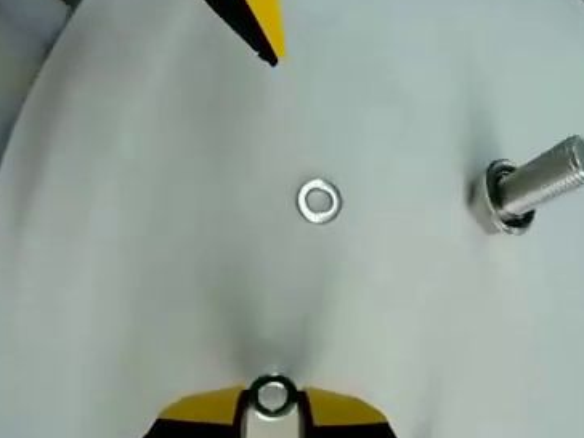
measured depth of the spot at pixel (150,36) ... 16.3 cm
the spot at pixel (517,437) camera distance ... 12.4 cm
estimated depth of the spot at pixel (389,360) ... 12.9 cm
